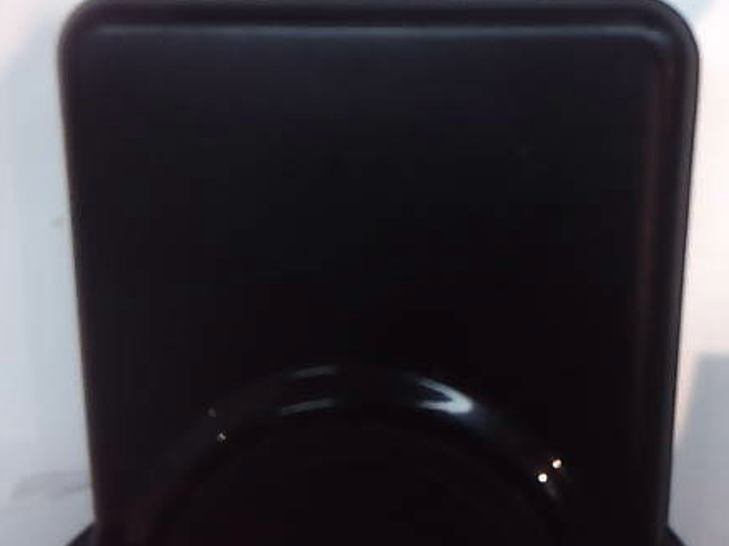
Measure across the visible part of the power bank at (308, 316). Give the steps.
True span ≈ 6.7 cm
Edge pixels: (80, 316), (680, 316)
Span in pixels = 680 − 80 = 600 px
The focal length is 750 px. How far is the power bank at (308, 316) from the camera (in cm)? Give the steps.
Depth = focal length × true span / span in pixels = 750 × 6.7 / 600 = 8.4 cm
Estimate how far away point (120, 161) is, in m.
0.08
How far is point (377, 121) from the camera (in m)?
0.08
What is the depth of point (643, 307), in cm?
8.2
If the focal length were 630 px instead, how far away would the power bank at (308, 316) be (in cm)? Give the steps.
Depth = focal length × true span / span in pixels = 630 × 6.7 / 600 = 7.0 cm
